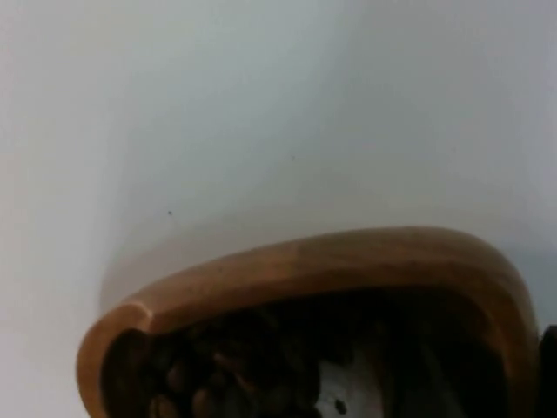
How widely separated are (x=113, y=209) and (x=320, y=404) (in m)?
0.065

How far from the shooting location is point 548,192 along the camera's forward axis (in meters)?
0.118

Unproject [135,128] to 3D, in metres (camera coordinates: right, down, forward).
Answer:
(-0.032, -0.022, 0.121)

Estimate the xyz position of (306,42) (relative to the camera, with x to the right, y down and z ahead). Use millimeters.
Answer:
(6, -39, 116)

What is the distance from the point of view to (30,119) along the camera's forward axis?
12.2 centimetres

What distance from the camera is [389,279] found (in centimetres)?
9.8

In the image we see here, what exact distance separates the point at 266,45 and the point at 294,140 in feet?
0.070

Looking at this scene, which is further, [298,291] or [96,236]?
[96,236]

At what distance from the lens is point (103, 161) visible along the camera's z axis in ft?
0.402

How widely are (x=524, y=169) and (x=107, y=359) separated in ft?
0.323

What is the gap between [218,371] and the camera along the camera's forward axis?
0.116 meters

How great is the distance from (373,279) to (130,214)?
60mm

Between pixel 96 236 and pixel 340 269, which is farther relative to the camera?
pixel 96 236

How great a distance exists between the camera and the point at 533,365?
0.100m

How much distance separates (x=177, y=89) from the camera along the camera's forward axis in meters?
0.119

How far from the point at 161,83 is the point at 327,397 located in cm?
7.9

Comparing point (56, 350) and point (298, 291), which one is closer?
point (298, 291)

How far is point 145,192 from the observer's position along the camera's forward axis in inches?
4.86

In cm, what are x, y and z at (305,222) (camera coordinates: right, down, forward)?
(0.7, 0.0, 12.2)

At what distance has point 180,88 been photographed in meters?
0.119
